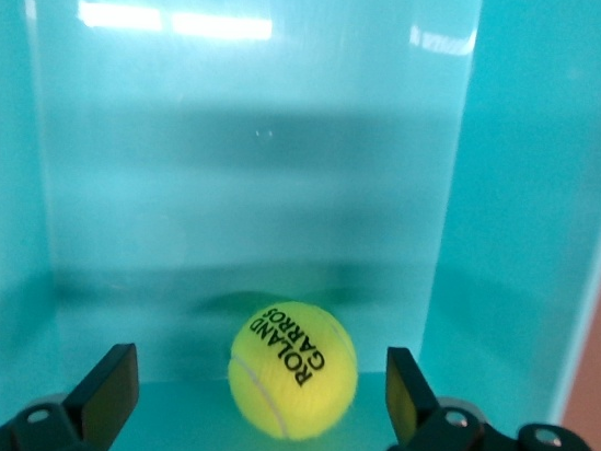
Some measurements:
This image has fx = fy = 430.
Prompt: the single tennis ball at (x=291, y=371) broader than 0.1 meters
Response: no

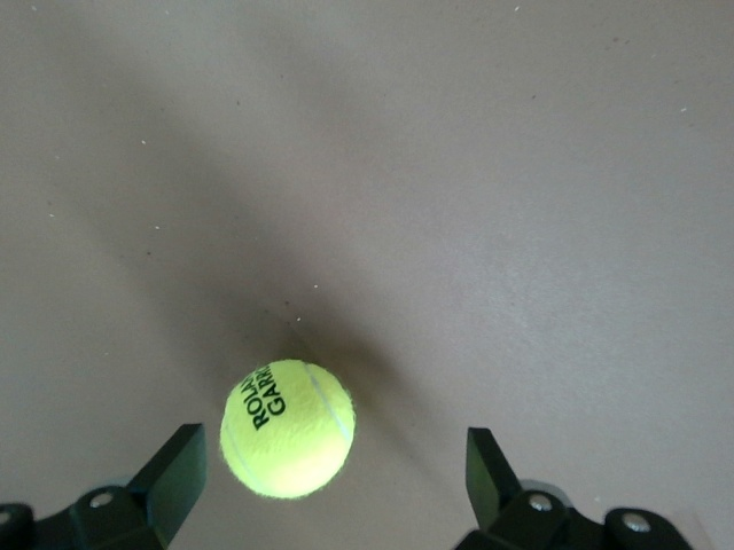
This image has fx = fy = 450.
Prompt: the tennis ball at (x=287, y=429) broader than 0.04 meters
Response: yes

